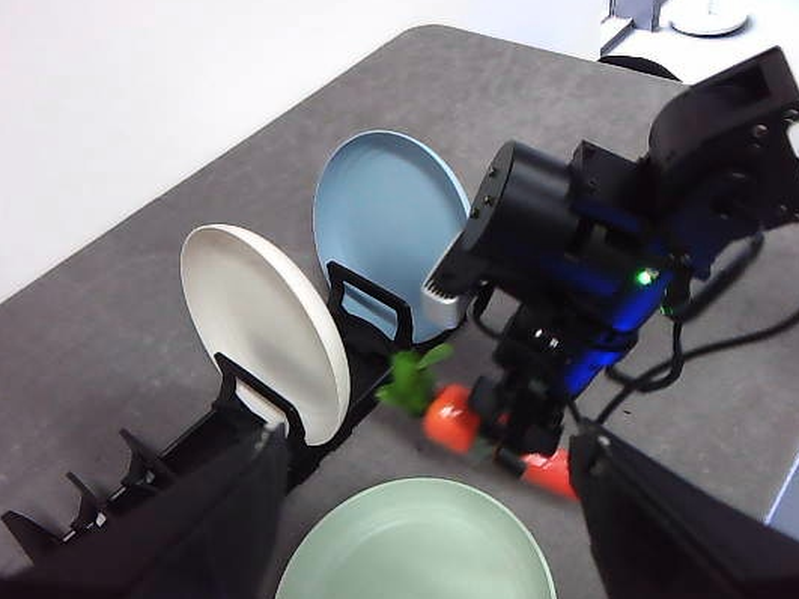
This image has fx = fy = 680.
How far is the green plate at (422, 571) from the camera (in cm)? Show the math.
Real size ≈ 19.3 cm
Edge pixels: (285, 571), (548, 571)
Size in the image = 548 - 285 = 263 px
Depth = focal length · real size / size in the image = 680 · 19.3 / 263 = 49.9 cm
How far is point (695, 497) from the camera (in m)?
0.10
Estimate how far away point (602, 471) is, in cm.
11.5
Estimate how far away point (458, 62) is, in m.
1.08
